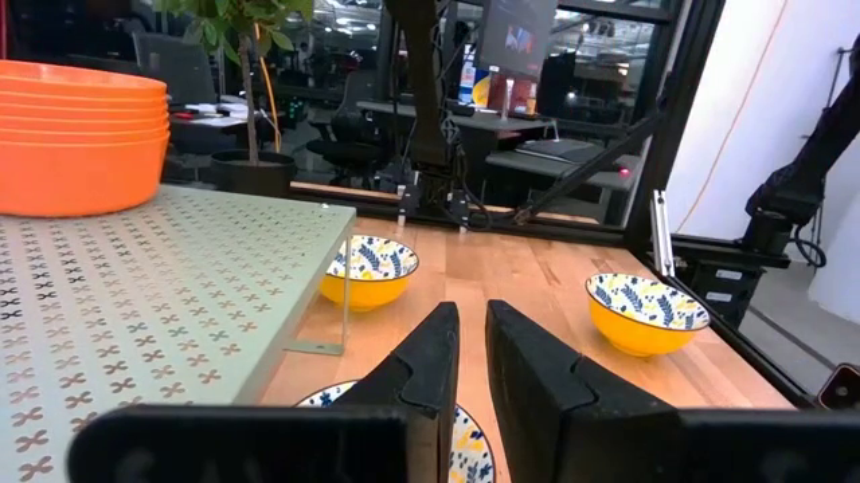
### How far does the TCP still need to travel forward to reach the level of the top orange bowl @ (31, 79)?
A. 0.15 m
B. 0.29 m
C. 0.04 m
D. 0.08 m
A

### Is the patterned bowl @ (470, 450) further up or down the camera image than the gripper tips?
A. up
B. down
B

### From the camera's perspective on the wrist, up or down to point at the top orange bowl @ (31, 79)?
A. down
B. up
B

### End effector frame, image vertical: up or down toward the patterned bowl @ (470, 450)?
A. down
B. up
A

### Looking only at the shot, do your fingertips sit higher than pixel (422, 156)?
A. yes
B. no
B

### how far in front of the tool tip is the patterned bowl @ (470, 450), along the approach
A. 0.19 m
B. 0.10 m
B

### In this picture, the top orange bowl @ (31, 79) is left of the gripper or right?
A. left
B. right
A

